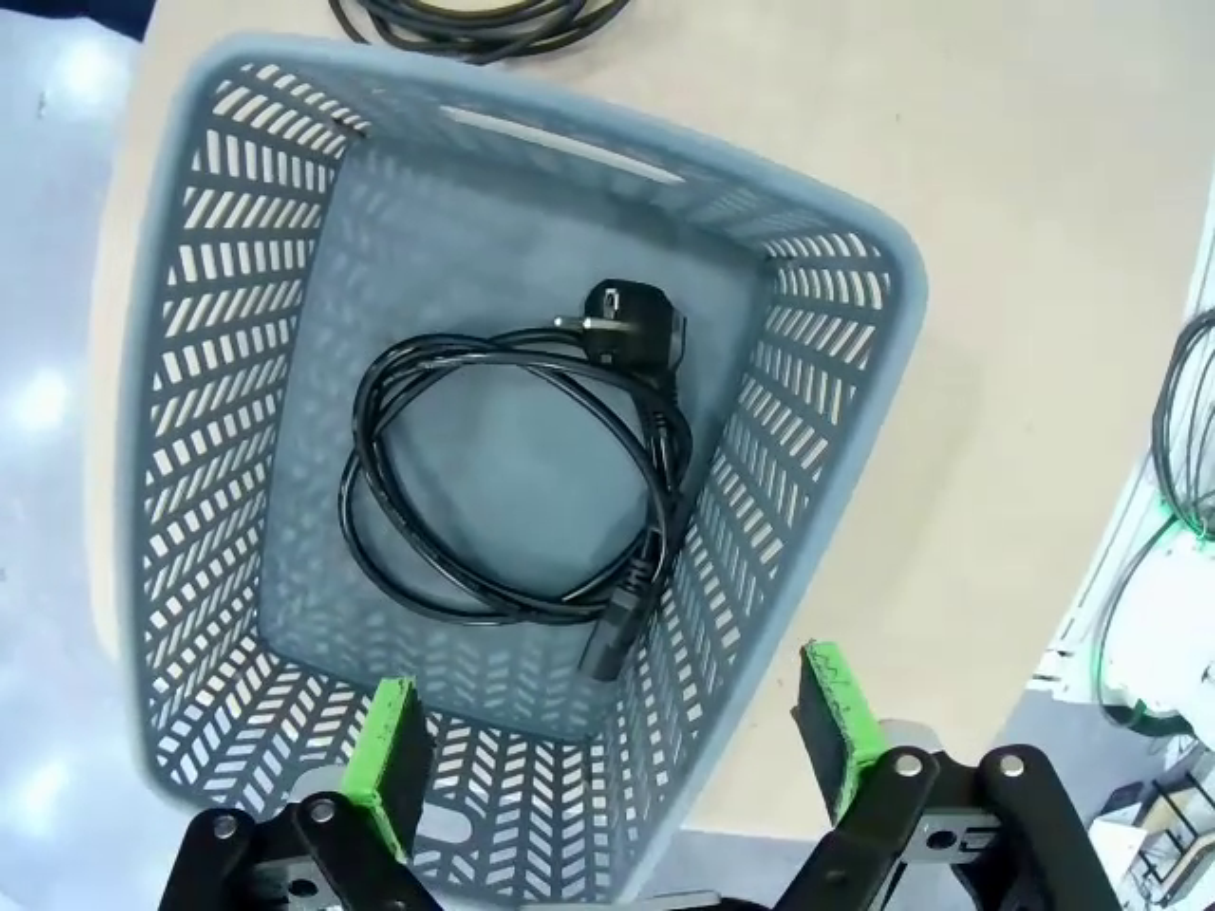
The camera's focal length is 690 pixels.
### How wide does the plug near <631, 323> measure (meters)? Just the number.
0.044

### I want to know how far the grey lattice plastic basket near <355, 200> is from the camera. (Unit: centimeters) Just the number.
27.3

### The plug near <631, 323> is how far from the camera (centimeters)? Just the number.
26.1

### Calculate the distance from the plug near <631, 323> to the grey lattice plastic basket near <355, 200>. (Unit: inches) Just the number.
5.3

